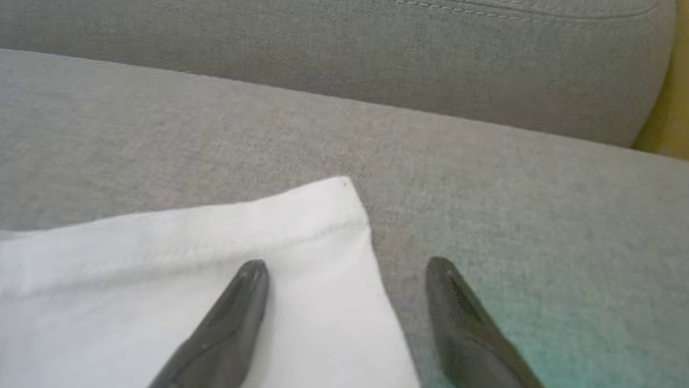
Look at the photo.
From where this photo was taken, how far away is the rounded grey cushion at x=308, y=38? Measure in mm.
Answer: 266 mm
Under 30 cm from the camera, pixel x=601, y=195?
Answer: yes
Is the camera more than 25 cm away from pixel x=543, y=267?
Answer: no
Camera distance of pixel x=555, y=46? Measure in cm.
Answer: 24.8 cm
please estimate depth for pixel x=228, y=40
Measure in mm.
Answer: 276 mm
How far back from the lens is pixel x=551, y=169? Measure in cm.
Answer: 14.1 cm
